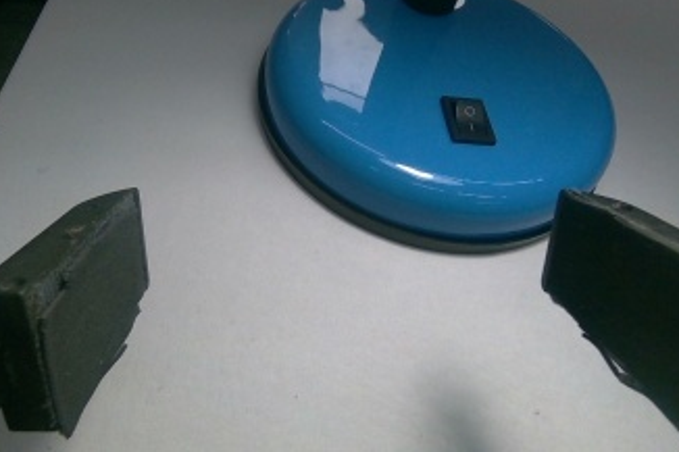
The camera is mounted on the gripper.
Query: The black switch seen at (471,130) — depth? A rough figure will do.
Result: 6 in
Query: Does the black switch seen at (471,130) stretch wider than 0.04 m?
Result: No
